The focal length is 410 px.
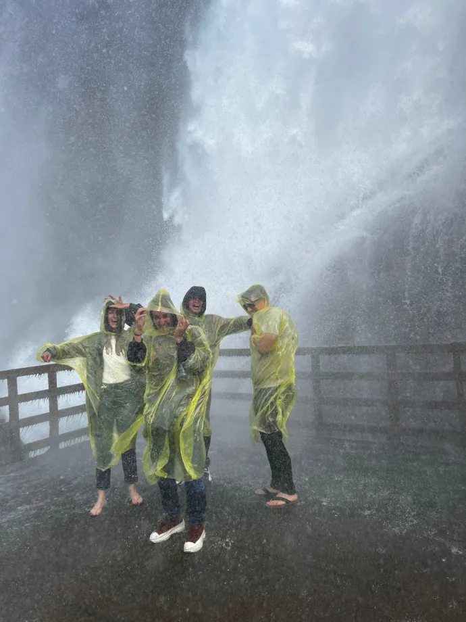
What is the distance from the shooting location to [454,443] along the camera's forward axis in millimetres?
5160

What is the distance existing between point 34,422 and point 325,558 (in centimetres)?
450

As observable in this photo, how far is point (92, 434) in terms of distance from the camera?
3.59 metres

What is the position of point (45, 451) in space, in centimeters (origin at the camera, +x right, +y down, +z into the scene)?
(-267, 201, 577)

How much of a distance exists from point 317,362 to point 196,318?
312 cm

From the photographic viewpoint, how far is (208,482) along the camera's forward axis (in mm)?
4145

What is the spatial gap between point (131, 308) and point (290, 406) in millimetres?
1683

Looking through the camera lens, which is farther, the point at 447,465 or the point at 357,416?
the point at 357,416

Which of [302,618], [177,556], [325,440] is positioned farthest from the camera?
[325,440]

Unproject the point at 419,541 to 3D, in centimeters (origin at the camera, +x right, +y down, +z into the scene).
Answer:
(128, 159, 279)

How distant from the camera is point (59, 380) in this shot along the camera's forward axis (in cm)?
2698

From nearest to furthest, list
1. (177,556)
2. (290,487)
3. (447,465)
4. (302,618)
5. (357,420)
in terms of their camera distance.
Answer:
(302,618) < (177,556) < (290,487) < (447,465) < (357,420)

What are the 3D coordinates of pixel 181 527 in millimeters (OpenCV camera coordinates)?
(-393, 1645, 3082)

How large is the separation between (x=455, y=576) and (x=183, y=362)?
207 cm

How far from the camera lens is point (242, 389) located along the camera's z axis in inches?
521

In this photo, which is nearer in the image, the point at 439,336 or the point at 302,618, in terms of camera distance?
the point at 302,618

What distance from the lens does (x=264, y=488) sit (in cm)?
377

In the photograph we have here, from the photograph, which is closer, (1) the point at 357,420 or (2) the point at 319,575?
(2) the point at 319,575

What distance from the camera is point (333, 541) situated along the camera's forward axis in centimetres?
284

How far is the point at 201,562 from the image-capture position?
8.71 feet

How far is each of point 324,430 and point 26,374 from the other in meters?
4.32

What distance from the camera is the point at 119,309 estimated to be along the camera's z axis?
3.68 metres

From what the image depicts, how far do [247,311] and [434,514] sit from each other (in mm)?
2265
